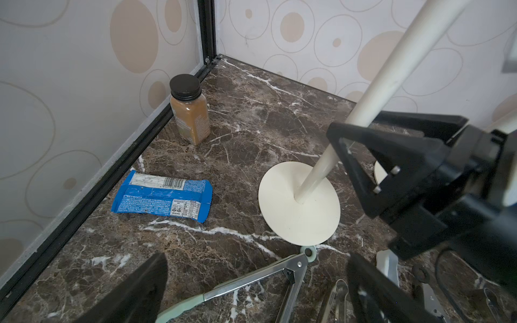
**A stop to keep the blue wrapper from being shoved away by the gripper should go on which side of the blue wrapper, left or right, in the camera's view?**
left

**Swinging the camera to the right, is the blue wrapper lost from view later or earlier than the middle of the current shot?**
earlier

